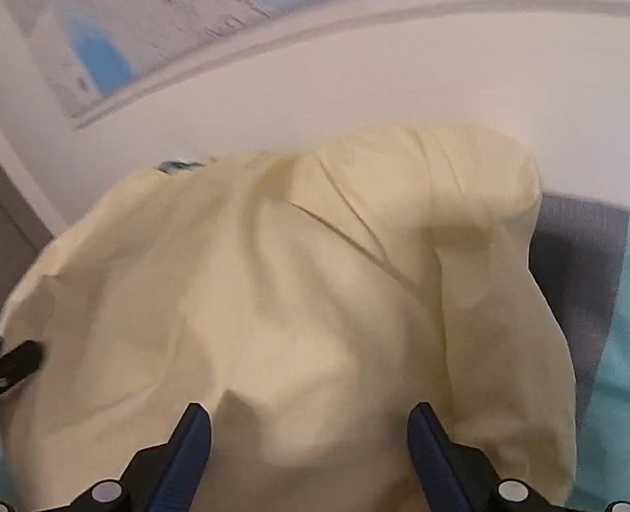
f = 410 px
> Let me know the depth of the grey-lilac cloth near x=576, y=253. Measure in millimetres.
144
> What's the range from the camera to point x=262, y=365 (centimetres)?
12.4
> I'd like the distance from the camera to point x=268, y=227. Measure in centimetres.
16.0
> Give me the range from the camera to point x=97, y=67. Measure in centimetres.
35.7
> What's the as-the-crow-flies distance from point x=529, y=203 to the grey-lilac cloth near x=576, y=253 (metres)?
0.029
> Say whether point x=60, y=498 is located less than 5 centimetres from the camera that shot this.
No.
